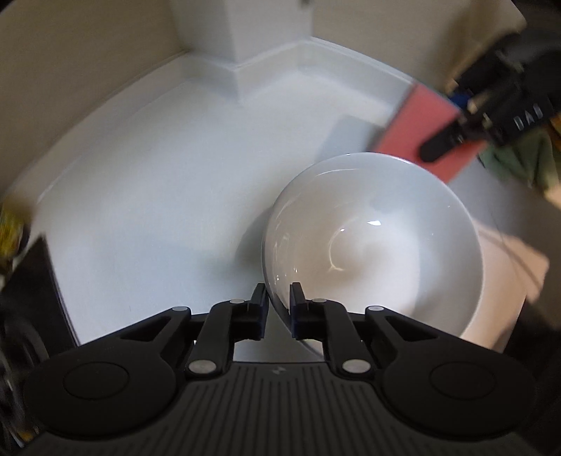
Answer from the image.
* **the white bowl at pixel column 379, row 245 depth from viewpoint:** 0.207 m.
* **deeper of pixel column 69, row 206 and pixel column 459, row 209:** Pixel column 69, row 206.
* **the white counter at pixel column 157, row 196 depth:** 0.263 m.
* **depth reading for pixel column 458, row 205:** 0.159 m.
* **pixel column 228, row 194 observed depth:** 0.258 m.
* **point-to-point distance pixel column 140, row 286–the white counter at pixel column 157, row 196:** 0.100 m.
